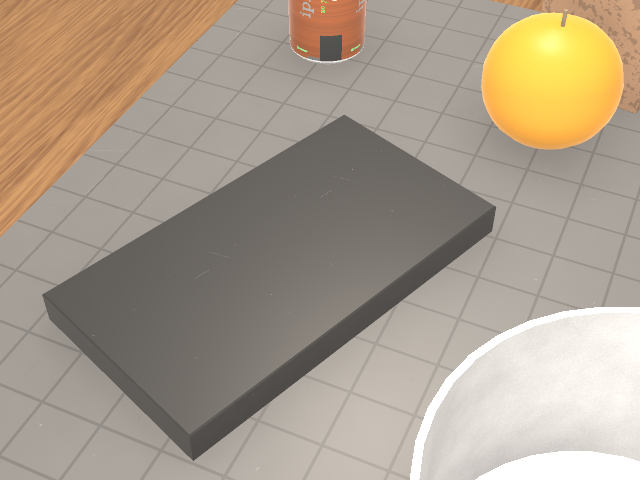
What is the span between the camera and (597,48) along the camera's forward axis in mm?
537

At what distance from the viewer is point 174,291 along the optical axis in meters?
0.472

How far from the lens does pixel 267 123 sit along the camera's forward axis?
1.981 feet

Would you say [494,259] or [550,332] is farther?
[494,259]

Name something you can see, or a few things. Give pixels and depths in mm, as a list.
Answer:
- box (265, 278): 478 mm

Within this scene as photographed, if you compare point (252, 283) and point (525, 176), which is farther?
point (525, 176)

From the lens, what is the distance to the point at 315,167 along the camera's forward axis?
1.775 ft

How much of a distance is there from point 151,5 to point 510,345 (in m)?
2.028

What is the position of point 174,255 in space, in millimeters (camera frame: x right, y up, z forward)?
(-76, -8, 490)

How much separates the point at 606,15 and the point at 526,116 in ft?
0.316

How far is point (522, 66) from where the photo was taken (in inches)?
21.15

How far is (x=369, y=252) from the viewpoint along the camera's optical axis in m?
0.492

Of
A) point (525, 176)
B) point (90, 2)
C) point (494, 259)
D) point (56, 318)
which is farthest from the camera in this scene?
point (90, 2)

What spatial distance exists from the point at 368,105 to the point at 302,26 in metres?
0.072

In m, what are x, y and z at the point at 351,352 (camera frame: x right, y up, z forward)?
(0.016, -0.056, 0.470)

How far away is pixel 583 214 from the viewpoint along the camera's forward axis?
54.2 centimetres

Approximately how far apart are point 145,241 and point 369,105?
195 millimetres

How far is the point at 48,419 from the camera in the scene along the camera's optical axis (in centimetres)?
44.1
